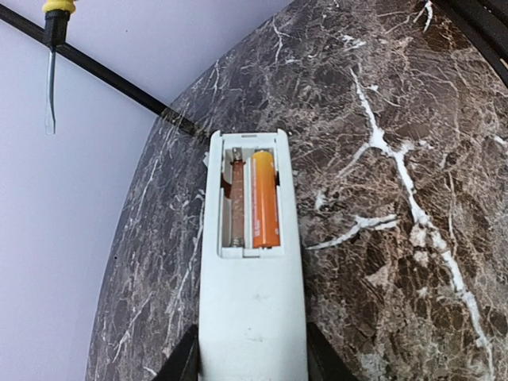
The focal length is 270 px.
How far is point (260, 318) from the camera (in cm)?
8.1
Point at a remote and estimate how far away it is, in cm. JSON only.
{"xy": [252, 309], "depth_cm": 8.2}
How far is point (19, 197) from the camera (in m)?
0.467
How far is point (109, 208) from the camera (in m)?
0.627
